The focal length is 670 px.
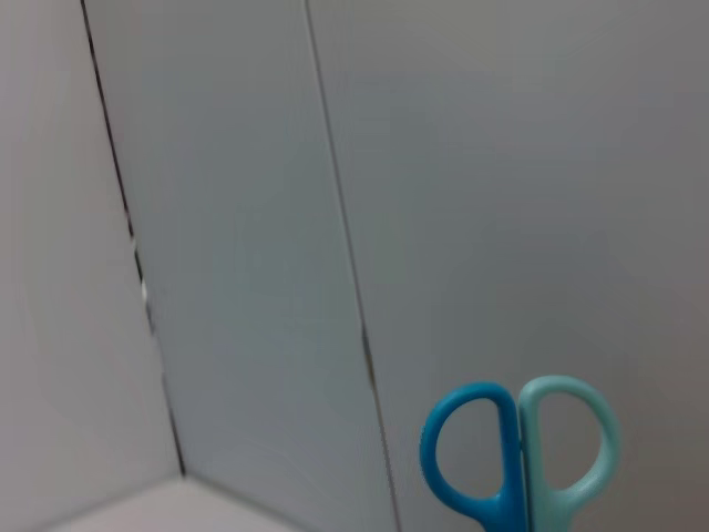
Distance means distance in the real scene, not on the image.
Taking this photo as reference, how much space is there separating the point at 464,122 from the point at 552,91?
6.0cm

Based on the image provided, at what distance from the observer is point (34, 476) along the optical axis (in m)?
0.742

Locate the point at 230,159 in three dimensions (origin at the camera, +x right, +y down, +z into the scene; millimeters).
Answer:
(-118, -98, 604)

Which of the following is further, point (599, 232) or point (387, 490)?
point (387, 490)

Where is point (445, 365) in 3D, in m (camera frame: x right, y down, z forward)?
(0.057, 0.067, 0.459)

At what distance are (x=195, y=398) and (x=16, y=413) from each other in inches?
7.37

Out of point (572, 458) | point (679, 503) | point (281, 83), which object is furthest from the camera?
point (281, 83)

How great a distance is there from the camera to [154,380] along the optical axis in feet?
2.704

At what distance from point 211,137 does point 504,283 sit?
1.101 feet

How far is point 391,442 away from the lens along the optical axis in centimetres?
51.9

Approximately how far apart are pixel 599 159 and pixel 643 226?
0.135 feet

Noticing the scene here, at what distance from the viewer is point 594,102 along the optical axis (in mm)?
345

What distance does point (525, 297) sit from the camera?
15.76 inches

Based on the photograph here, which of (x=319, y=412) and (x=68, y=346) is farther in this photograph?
(x=68, y=346)

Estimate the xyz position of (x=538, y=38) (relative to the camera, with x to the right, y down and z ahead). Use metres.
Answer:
(0.094, -0.122, 0.360)

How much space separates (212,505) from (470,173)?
50.1 cm

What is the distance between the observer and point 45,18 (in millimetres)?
751

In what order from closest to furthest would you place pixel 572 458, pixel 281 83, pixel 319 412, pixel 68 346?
pixel 572 458 < pixel 281 83 < pixel 319 412 < pixel 68 346

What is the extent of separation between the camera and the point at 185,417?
0.805m

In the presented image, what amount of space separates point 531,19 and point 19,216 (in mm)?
596

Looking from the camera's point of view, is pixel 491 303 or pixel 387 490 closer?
pixel 491 303

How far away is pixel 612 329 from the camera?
0.365 metres

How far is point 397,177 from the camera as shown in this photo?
45.5 centimetres
